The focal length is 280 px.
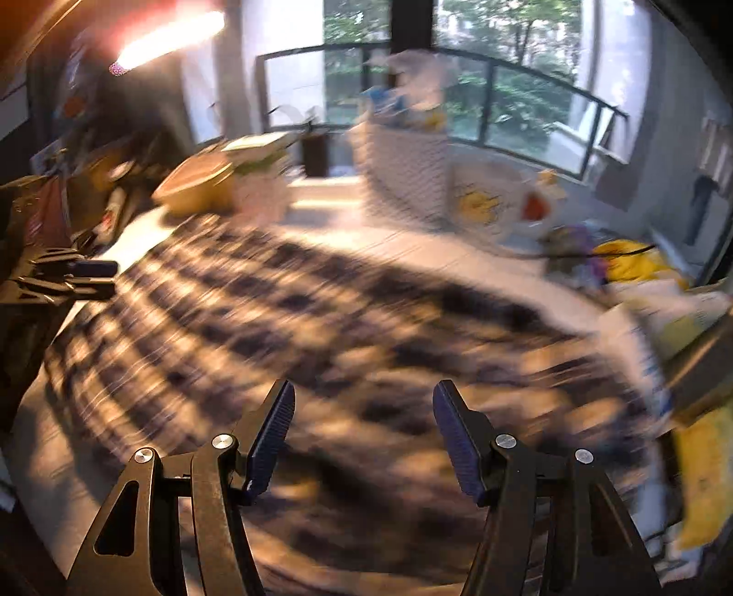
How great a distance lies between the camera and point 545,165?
142.8 cm

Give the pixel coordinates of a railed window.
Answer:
[518, 100]

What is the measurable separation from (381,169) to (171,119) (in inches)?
15.25

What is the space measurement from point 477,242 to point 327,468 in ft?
0.911

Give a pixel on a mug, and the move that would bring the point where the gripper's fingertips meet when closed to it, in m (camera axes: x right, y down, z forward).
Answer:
[490, 201], offset (0.136, -0.158, 0.138)

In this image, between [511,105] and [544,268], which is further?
[511,105]

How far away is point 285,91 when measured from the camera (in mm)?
1502

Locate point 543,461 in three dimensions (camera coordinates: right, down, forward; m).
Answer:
(0.053, 0.044, 0.063)

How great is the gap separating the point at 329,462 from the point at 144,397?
14.6 cm

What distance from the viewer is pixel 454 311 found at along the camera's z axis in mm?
186

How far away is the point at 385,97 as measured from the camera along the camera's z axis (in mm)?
218

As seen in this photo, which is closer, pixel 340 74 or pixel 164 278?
pixel 164 278

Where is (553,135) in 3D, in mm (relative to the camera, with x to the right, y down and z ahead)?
(1416, -1342, 1435)

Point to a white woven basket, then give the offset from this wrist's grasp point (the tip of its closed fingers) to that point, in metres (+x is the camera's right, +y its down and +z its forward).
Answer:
[403, 170], offset (0.040, -0.188, 0.139)

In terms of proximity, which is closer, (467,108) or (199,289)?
(199,289)

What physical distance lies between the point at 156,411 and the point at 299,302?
13.6 centimetres

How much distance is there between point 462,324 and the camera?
18.0 cm

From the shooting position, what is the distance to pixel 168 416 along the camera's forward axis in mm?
148

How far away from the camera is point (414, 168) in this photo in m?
0.264

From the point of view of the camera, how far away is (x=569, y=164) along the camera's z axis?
139.8 centimetres
